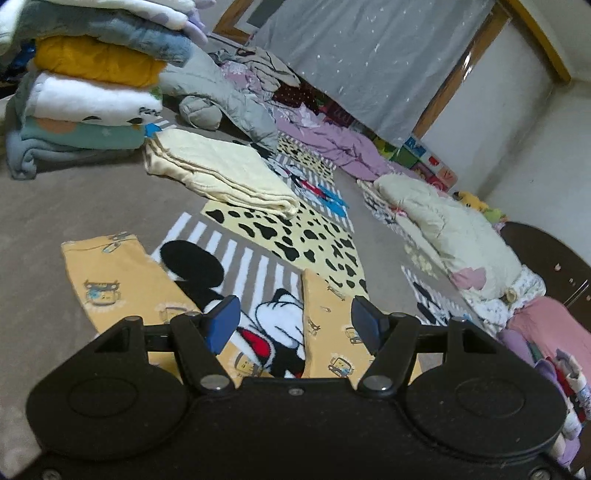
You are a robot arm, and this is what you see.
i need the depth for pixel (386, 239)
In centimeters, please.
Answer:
Approximately 81.3cm.
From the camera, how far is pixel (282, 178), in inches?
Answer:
Approximately 26.9in.
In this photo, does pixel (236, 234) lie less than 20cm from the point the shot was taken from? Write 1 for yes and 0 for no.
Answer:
0
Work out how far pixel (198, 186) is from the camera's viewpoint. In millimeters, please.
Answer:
Approximately 393mm.
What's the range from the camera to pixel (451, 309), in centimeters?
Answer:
Approximately 69.0cm.
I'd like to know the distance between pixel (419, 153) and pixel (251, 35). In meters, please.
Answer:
Approximately 1.339m.
